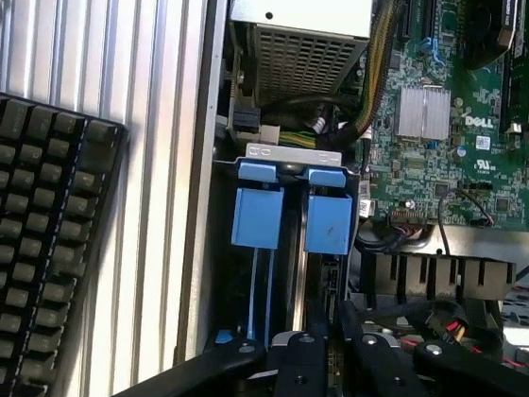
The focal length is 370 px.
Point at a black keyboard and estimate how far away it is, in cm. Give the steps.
Position in the image: (59, 154)
Edge pixels: (63, 110), (63, 376)
Apparent size = 376 - 110 = 266 px
Real size: about 21.4 cm
Depth = focal length * real size / apparent size = 370 * 21.4 / 266 = 29.8 cm
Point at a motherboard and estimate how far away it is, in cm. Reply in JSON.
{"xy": [492, 113], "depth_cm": 32.9}
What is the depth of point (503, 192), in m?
0.331
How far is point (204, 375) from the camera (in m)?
0.089
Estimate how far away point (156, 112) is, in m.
0.322
